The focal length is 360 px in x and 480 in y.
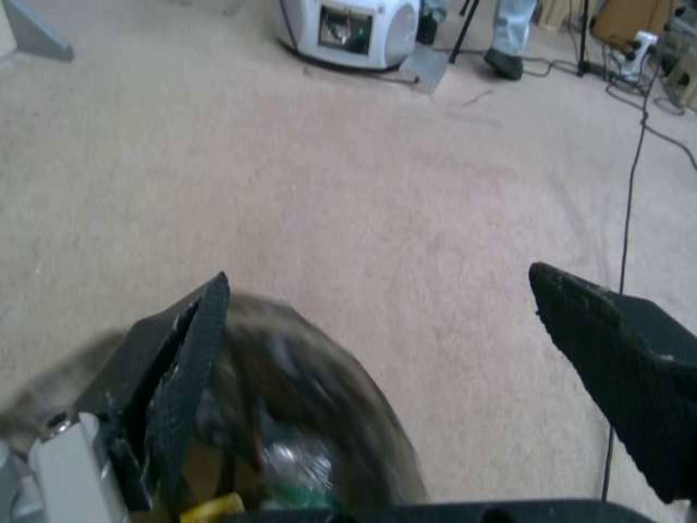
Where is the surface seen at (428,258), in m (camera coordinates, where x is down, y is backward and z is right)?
(-0.008, -0.736, 0.169)

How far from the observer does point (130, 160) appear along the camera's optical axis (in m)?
0.78

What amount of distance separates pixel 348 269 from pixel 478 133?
633mm

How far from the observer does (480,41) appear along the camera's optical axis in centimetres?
152.6

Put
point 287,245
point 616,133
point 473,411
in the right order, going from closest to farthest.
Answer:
point 473,411, point 287,245, point 616,133

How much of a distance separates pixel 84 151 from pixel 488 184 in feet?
3.14

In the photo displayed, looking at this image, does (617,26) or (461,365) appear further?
(617,26)

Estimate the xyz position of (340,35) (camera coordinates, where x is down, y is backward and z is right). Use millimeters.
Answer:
(-547, -1132, -22)

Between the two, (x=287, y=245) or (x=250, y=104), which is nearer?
(x=287, y=245)

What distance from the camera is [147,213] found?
27.64 inches

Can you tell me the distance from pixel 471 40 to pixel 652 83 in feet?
2.89

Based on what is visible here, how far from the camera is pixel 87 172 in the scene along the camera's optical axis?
0.74 metres

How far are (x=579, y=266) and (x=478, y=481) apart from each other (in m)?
0.53

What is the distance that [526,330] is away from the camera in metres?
0.66

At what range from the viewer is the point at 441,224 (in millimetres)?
807

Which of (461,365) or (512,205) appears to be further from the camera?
(512,205)

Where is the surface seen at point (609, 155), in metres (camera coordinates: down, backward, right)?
(-0.268, -1.160, 0.864)

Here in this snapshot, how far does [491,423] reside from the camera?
0.54m

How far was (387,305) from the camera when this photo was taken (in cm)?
65.6

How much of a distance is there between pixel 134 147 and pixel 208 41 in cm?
52.1

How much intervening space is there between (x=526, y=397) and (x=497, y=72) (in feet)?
3.64

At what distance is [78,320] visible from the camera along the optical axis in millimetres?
559

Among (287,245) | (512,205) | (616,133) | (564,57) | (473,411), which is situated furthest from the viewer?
(564,57)
